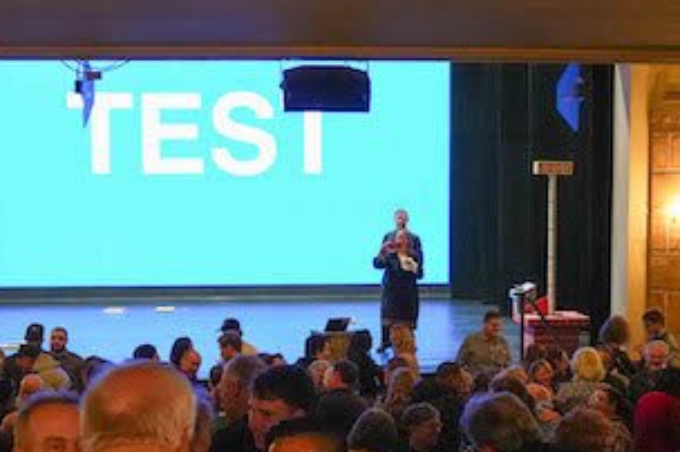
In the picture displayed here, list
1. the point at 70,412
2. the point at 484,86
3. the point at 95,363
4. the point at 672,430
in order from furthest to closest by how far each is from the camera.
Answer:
the point at 484,86
the point at 95,363
the point at 672,430
the point at 70,412

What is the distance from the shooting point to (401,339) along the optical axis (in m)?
10.5

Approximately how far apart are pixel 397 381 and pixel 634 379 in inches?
68.6

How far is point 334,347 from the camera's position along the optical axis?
31.8 feet

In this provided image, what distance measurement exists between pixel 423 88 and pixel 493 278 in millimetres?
2806

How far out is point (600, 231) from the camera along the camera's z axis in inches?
616

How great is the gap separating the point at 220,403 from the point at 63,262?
14.0 meters

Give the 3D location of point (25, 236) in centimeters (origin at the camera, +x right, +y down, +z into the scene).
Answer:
(-401, 13, 2027)

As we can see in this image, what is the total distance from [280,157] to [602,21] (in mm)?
15006

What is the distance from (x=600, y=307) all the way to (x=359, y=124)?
18.7 ft

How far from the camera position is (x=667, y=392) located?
22.6ft

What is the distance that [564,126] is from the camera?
16734 mm

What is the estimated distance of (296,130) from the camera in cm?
2020

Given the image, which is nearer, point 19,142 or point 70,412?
point 70,412

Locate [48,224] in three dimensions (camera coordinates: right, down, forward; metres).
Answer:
(-3.72, -0.01, 20.24)

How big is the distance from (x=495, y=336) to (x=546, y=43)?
517 centimetres

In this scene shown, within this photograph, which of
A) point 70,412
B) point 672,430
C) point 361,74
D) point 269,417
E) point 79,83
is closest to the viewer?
point 70,412

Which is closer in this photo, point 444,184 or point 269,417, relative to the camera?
point 269,417

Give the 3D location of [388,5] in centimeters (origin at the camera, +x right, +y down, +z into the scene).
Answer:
(14, -66, 483)

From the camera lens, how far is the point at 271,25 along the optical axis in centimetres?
533

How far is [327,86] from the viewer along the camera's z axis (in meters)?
9.57

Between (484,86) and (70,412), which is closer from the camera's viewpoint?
(70,412)

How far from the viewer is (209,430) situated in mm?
4043
